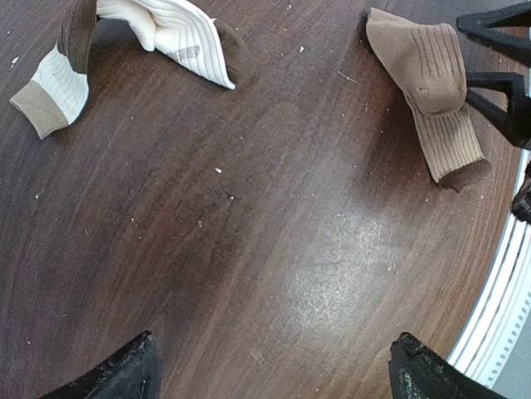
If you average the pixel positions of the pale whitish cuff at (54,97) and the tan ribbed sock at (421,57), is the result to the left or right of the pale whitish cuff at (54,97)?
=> Right
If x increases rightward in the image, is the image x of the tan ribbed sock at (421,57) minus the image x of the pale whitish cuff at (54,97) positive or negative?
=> Positive
